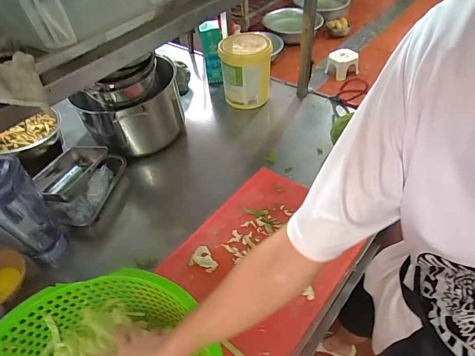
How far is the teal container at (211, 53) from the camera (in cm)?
128.1
